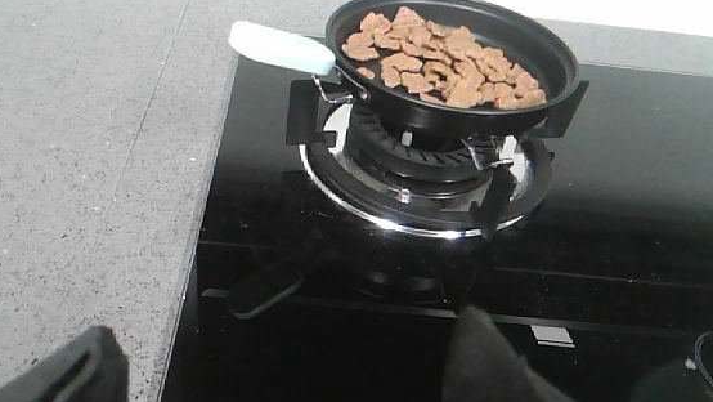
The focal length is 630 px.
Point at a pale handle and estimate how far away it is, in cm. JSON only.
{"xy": [265, 44], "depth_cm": 32.9}
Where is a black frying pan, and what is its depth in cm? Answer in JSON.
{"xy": [528, 43], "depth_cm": 45.4}
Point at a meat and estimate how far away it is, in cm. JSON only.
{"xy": [439, 62], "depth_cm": 43.0}
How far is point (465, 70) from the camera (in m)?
0.42
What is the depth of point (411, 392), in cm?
32.8
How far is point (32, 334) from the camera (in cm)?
33.6
